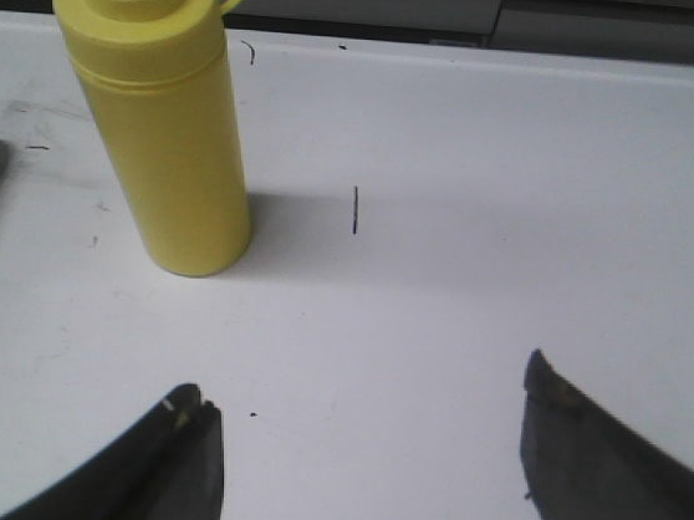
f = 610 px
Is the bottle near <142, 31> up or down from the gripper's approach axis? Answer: up
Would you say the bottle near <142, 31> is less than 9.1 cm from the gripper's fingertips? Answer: no
